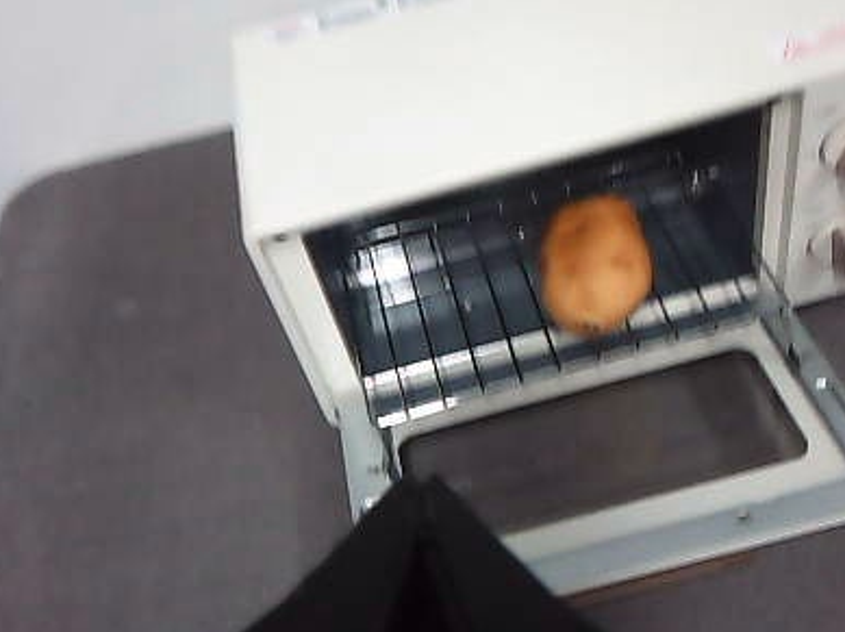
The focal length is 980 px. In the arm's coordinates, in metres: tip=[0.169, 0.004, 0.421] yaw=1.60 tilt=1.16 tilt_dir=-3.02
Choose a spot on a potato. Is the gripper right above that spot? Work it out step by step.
Potato: pixel (596, 263)
Where the gripper would land: below the picture
Offset right in the picture ≈ 0.045 m
Offset up in the picture ≈ 0.331 m
Picture right, in the arm's axes = (cos(yaw), sin(yaw)) = (cos(1.60), sin(1.60)) = (-0.029, 1.000)
Picture up, in the arm's axes = (-sin(yaw), cos(yaw)) = (-1.000, -0.029)
Move = offset right * picture right + offset up * picture up = 0.045 * (-0.029, 1.000) + 0.331 * (-1.000, -0.029) = (-0.332, 0.035) m
Goal = tip + move = (0.169, 0.004) + (-0.332, 0.035) = (-0.163, 0.039) m
Distance to move = sqrt((-0.332)^2 + 0.035^2) = 0.334 m
Lined up (within 0.02 m)? 0.334 >= 0.02, so no
